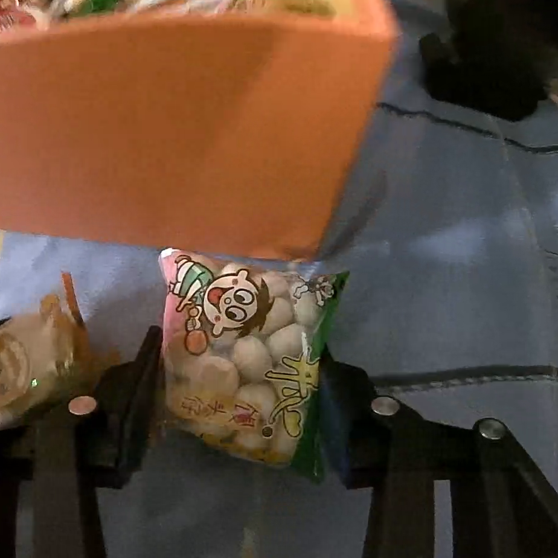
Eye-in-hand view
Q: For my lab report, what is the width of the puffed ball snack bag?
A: About 46 millimetres, judging by the image.
